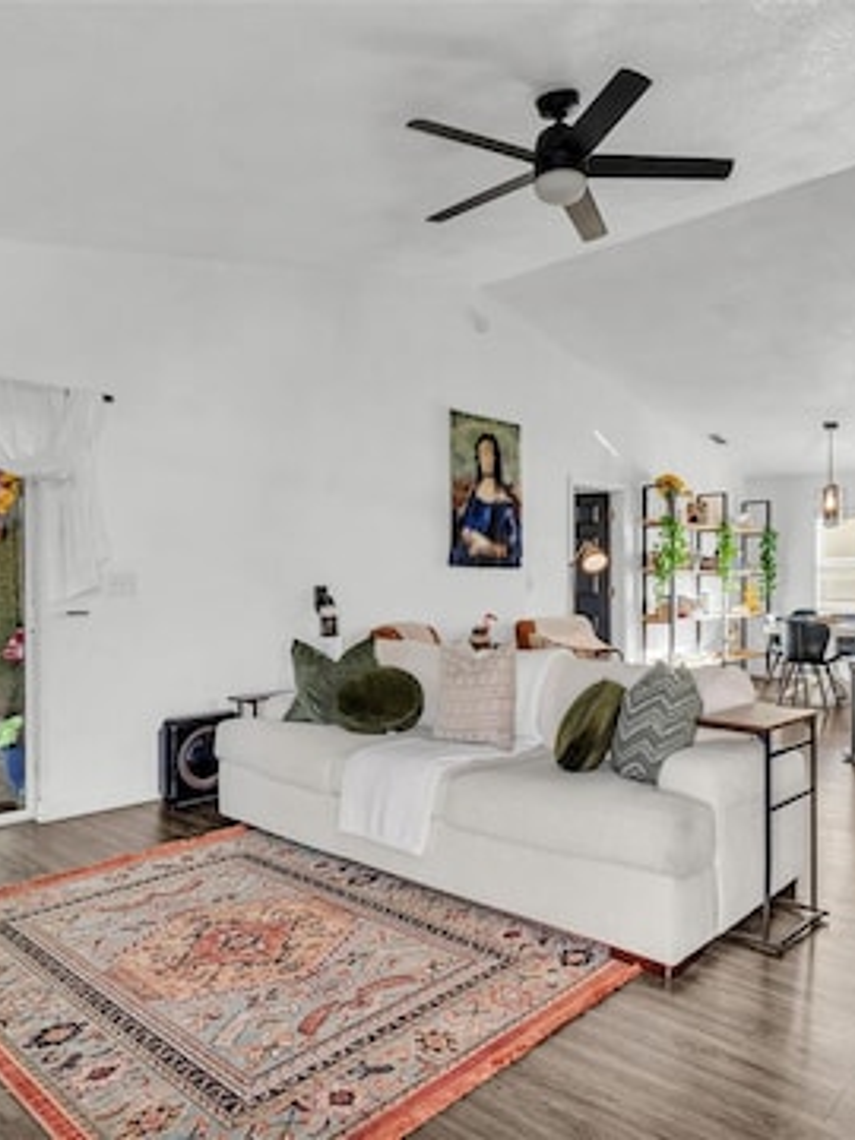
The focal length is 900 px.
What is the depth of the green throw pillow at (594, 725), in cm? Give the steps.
Edge pixels: (603, 678), (577, 772)
Physical size ~ 36.7 cm
Size in pixels = sqrt((603 - 577)**2 + (772 - 678)**2) = 98 px
Depth = focal length * physical size / size in pixels = 900 * 36.7 / 98 = 337.0 cm
